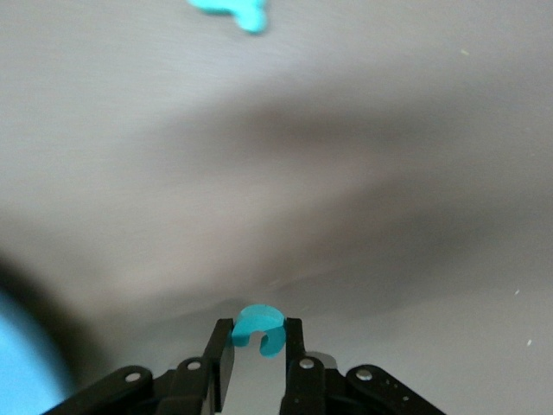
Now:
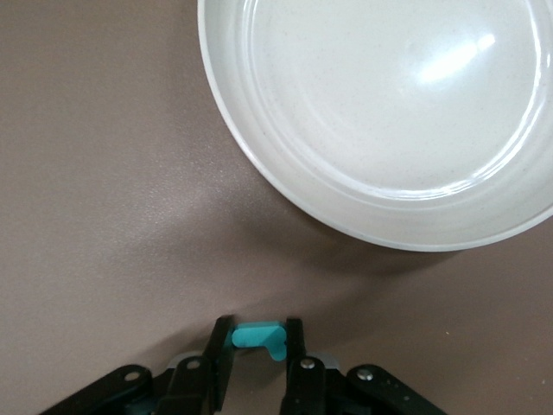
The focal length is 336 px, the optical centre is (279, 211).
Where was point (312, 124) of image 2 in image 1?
out of view
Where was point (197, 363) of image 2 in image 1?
on the gripper
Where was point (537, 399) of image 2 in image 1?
[540, 155]
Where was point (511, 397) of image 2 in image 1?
[512, 148]
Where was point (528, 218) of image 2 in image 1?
out of view
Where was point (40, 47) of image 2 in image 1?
out of view
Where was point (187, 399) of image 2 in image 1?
on the gripper
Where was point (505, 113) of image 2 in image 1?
out of view
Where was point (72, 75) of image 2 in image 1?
out of view
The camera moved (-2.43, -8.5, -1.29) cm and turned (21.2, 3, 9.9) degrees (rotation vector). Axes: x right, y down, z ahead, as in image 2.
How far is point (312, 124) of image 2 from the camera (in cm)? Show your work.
In image 1: out of view, so can't triangulate
Depth ≈ 16.3 cm
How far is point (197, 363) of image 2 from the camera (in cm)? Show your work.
In image 1: it moves with the camera, so can't triangulate
Depth ≈ 11.7 cm
